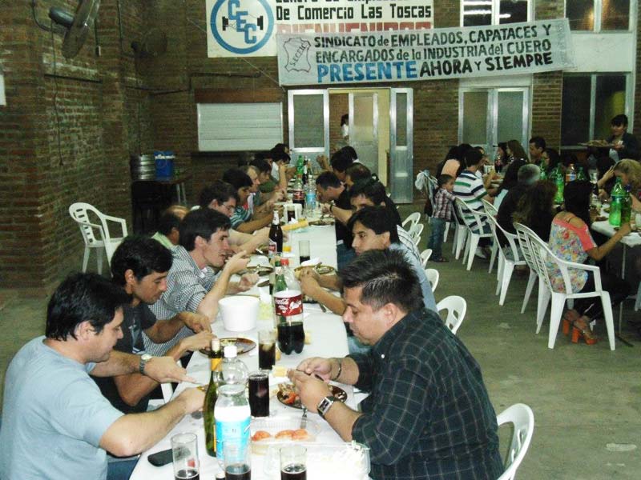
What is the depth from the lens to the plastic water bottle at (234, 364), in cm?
225.6
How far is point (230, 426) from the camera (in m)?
1.905
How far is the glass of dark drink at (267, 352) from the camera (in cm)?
275.2
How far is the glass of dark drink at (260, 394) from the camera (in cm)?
234.8
